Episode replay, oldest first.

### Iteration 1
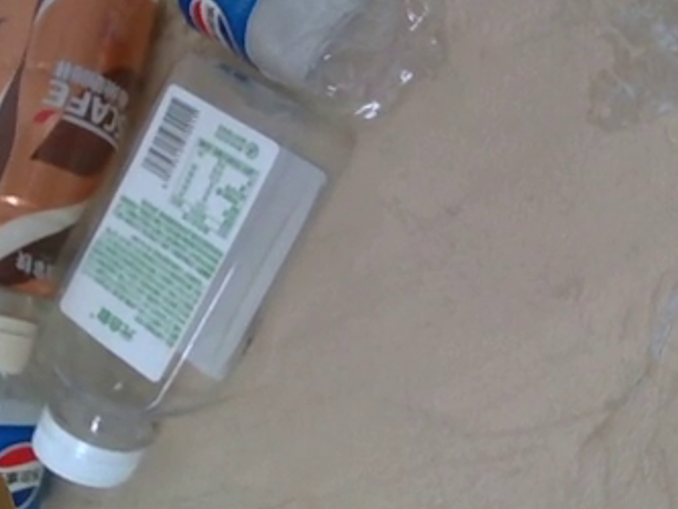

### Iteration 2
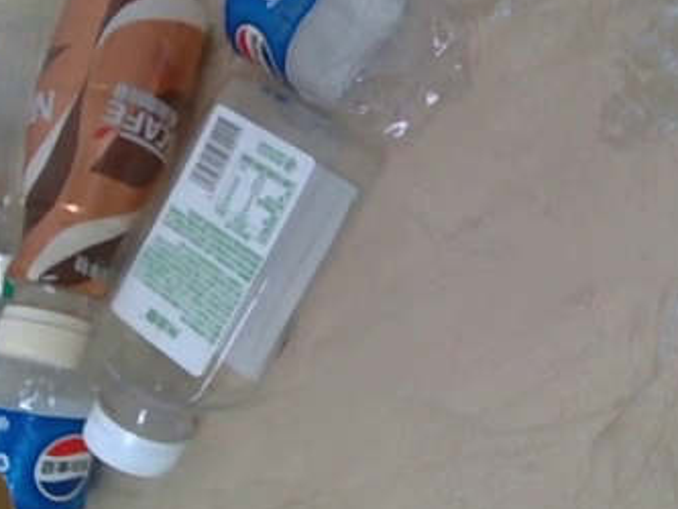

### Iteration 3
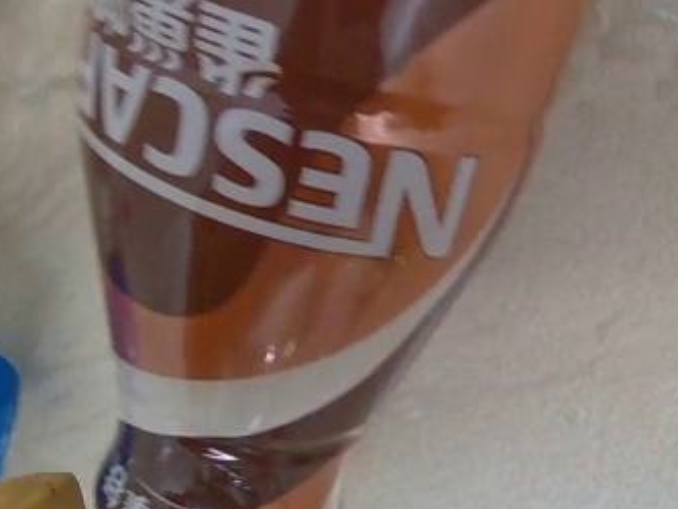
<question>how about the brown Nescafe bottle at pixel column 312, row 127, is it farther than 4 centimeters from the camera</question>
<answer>yes</answer>
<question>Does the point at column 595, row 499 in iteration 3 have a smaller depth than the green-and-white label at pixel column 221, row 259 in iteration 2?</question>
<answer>yes</answer>
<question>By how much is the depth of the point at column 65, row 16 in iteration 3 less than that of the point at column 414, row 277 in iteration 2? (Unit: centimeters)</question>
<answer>16.7 centimeters</answer>
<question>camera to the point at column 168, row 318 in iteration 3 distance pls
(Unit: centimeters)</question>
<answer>9.2 centimeters</answer>
